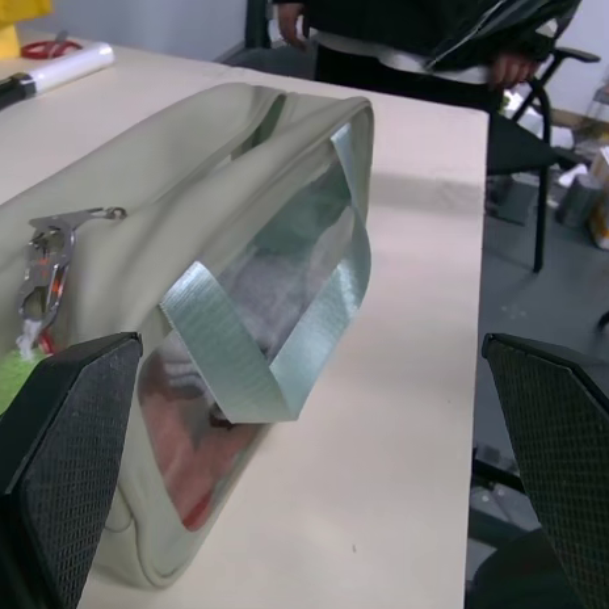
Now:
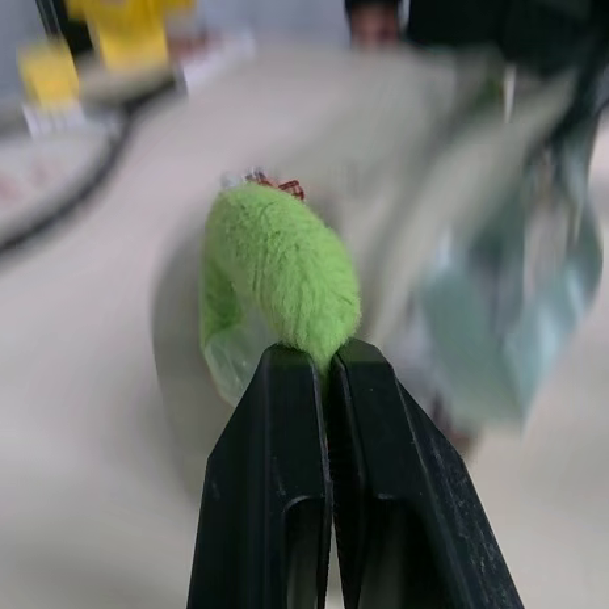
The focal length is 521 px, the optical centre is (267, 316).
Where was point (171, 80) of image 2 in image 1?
[18, 81]
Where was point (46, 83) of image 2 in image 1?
out of view
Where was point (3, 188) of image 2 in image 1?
out of view
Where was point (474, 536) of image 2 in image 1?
on the gripper
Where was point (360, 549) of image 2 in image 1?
on the gripper
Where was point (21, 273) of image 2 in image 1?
out of view
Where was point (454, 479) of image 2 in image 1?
on the gripper
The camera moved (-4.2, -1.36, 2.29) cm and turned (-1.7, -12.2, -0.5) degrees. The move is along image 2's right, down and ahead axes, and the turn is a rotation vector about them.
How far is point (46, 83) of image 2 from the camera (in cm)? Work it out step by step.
Same point in image 1: out of view, so can't triangulate
Estimated depth ≈ 60.8 cm
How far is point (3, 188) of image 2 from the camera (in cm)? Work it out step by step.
Same point in image 1: out of view, so can't triangulate
Estimated depth ≈ 46.4 cm
